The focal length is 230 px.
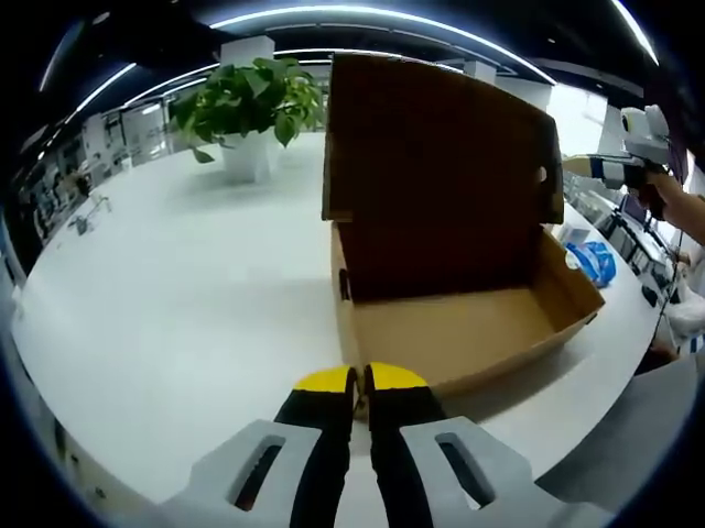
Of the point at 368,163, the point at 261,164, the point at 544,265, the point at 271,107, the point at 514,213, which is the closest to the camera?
the point at 368,163

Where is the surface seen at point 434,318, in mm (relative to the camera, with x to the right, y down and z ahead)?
(81, 63, 244)

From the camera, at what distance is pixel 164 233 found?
1.069 feet

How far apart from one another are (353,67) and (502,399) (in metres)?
0.33

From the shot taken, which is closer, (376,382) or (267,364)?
(376,382)

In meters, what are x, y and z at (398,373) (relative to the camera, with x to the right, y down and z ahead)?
(0.017, 0.051, 0.097)

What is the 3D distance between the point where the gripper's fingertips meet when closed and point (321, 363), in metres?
0.09

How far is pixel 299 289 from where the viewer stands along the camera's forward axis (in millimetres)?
263

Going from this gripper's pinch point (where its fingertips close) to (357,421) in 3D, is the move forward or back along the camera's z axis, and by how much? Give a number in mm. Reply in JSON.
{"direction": "forward", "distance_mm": 34}

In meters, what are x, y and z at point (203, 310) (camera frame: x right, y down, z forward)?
(-0.184, 0.057, 0.222)

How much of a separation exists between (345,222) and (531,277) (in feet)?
0.95

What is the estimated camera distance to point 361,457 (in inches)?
5.36

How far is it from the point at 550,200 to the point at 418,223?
19.8 centimetres

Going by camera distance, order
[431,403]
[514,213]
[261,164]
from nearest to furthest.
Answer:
[431,403] < [514,213] < [261,164]

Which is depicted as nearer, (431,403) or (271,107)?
(431,403)

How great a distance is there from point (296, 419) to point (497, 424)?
201 millimetres

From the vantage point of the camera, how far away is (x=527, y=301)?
267mm

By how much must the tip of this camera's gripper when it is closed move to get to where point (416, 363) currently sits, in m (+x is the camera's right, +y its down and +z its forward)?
(0.055, 0.046, 0.077)

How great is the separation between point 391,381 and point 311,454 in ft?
0.17

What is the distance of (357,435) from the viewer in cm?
15.1

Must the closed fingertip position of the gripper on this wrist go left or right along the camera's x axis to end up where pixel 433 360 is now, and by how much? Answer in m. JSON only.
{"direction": "right", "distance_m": 0.073}

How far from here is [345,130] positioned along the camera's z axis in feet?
0.56

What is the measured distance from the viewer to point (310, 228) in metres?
0.36

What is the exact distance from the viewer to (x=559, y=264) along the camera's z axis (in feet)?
0.75

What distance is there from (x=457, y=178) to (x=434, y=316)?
0.15 meters

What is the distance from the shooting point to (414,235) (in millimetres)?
236

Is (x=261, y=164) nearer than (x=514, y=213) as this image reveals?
No
